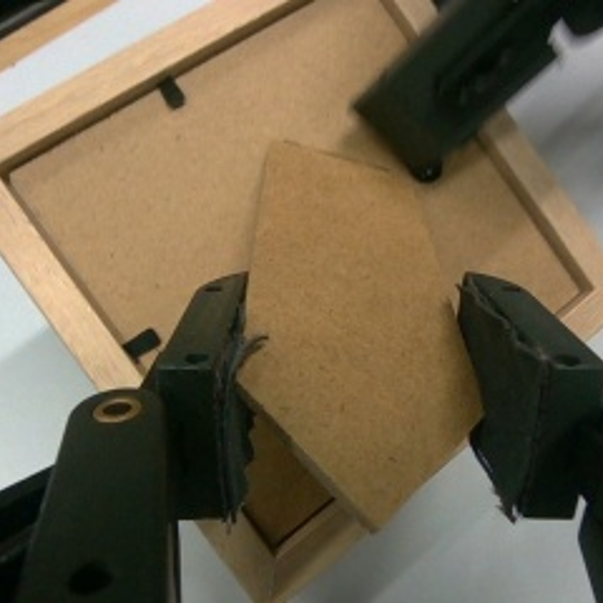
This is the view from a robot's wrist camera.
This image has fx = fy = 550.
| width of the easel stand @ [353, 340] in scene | 3.7 cm |
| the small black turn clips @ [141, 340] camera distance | 10.6 cm |
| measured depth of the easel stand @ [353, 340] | 8.9 cm |
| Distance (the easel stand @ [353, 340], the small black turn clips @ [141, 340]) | 4.3 cm |
